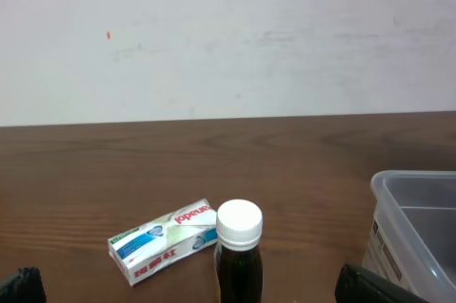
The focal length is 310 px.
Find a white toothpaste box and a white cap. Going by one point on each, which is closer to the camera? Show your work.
White toothpaste box: at (151, 246), depth: about 28.8 cm
White cap: at (240, 214), depth: about 19.7 cm
Depths: 19.7 < 28.8
Answer: white cap
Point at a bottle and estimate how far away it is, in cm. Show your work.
Pixel: (238, 264)
Opposite edges: (215, 269), (262, 269)
Apparent size = 262 - 215 = 47 px
Real size: about 3.1 cm
Distance = focal length * real size / apparent size = 310 * 3.1 / 47 = 20.4 cm
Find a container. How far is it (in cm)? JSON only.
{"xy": [449, 255], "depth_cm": 27.7}
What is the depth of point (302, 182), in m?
0.412
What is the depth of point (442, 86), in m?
0.543
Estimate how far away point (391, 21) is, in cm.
49.7
